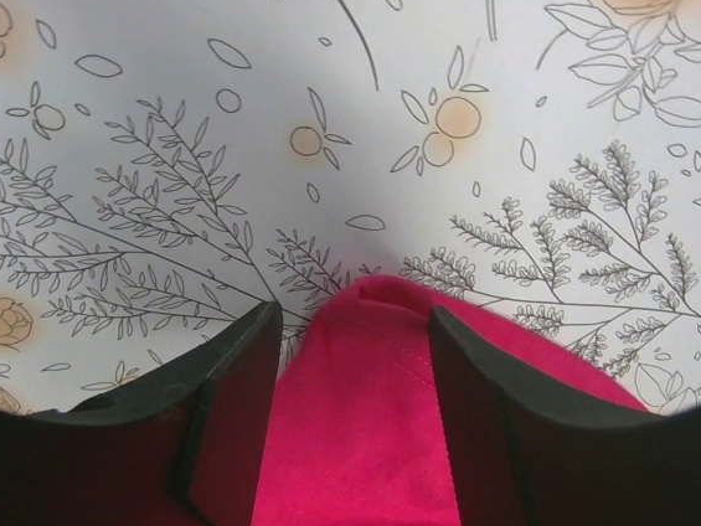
Prompt: Depth to pixel x=550, y=276, please. (in inches)
Response: 6.2in

Prompt: Where along the depth axis is pixel x=697, y=71, counting from the camera, in inches?
Response: 5.3in

Prompt: what depth is pixel x=359, y=222 at
(in inches)
Response: 5.6in

Prompt: Of pixel x=536, y=269 and pixel x=206, y=426, which has the smaller depth?
Response: Pixel x=206, y=426

Prompt: Compute the depth of pixel x=120, y=414 in camera coordinates. (in inches)
Response: 2.6in

Prompt: Camera distance of pixel x=544, y=525, in inches?
Response: 2.4in

Prompt: Any idea how far pixel x=206, y=426 is from pixel x=550, y=276, in inches?
Response: 4.7in

Prompt: Please estimate how far pixel x=544, y=525 lies from pixel x=359, y=222. (in inches)
Response: 3.8in

